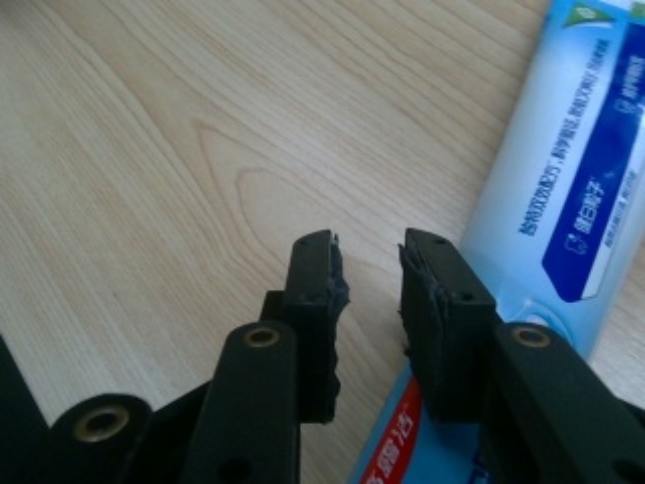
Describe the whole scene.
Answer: A black gripper with two fingers reaches in from the bottom of the view, with its fingers slightly apart. On the right, a light blue tube with dark blue and red printed areas lies at a slant, partly hidden behind the gripper. The surface beneath is pale wood grain and is otherwise mostly bare.
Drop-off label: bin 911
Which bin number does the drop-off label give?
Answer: The drop-off label gives bin 911.
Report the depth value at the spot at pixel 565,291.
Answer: 90 millimetres
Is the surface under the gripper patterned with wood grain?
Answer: Yes, it has wood grain.
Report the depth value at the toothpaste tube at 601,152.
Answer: 116 millimetres
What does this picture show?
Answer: A black two-fingered gripper is held over a light wood-grain surface, with a blue tube with printed writing lying on the right.
